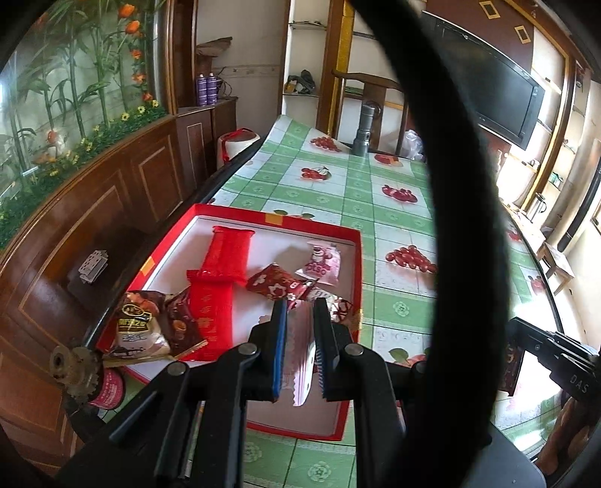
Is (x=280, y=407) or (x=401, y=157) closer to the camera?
(x=280, y=407)

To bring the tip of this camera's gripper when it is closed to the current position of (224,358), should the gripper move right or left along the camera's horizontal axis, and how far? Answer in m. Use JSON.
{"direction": "left", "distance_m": 0.026}

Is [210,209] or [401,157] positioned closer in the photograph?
[210,209]

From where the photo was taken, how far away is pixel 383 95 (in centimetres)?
93.6

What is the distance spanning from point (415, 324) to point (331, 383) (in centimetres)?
23.5

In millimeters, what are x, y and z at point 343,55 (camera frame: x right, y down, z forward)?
(289, -1230, 1079)

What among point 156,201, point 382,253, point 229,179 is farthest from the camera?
point 156,201

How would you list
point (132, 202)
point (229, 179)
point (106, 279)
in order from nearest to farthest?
1. point (229, 179)
2. point (106, 279)
3. point (132, 202)

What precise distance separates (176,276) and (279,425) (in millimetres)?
214

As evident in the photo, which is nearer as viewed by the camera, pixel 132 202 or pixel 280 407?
pixel 280 407

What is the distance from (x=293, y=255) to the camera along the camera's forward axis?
1.011ft

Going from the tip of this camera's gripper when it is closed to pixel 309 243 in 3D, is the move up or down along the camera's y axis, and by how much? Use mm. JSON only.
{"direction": "up", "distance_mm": 41}

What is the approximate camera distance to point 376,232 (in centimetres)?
36.8

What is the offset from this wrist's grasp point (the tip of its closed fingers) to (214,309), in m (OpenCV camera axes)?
(-0.087, 0.029, 0.094)

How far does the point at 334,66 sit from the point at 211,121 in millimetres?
864

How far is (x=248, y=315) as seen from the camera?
9.43 inches

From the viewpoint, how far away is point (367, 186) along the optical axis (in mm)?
482

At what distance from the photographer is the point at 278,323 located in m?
0.09

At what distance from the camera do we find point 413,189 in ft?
1.66

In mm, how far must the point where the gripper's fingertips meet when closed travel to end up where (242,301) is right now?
138

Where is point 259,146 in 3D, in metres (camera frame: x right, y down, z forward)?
(-0.104, -0.273, 0.577)

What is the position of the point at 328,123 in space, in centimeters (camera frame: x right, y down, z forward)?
(20.0, -82.5, 136.7)

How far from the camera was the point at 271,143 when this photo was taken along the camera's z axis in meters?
0.59

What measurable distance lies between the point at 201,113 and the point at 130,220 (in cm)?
75.6

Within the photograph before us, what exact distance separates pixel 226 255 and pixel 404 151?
60.48 inches

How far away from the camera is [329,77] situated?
1.17 meters

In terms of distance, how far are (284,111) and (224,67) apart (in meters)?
0.64
